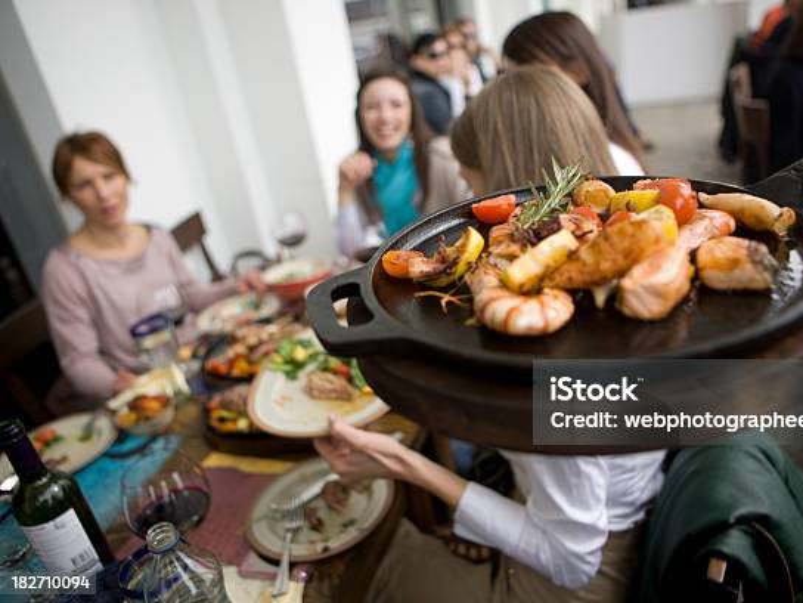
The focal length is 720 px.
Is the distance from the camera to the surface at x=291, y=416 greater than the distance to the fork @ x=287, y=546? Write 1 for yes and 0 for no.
1
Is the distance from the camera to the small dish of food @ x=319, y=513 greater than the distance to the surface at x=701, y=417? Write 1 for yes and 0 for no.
1
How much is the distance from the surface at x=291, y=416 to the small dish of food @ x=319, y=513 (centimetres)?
15.9 centimetres.
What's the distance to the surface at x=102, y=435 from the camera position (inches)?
44.3 inches.
